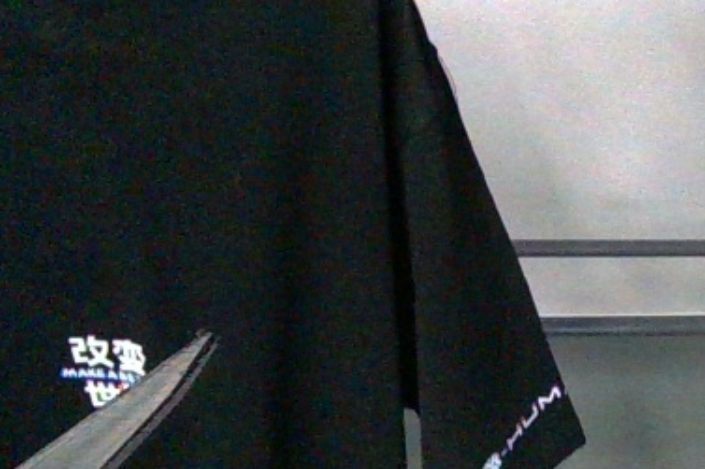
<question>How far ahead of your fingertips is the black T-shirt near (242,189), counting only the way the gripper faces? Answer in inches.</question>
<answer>8</answer>
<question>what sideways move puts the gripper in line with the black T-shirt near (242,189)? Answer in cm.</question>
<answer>left: 10</answer>
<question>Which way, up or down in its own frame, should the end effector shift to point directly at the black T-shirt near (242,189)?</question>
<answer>down</answer>
